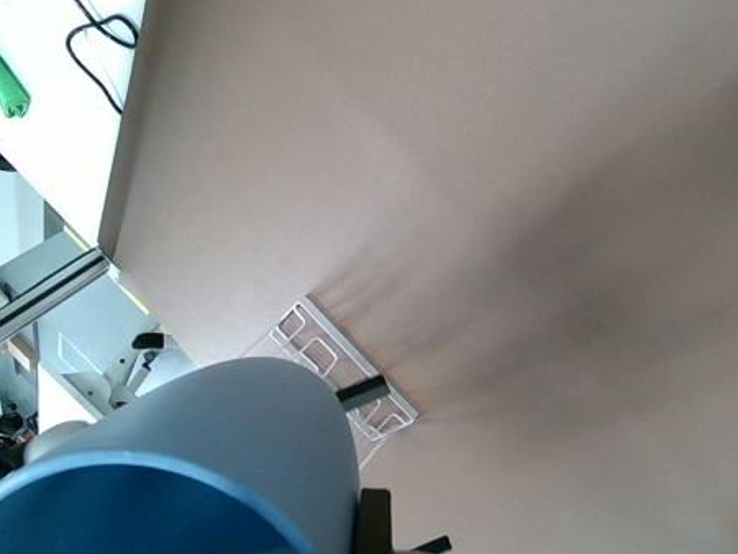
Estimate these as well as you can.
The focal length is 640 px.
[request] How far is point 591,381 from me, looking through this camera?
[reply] 0.643 metres
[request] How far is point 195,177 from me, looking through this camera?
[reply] 0.873 metres
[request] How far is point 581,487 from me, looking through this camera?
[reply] 0.761 metres
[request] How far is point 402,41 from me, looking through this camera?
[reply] 0.547 metres
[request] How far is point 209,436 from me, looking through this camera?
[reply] 0.125 metres
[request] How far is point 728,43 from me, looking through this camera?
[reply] 0.395 metres
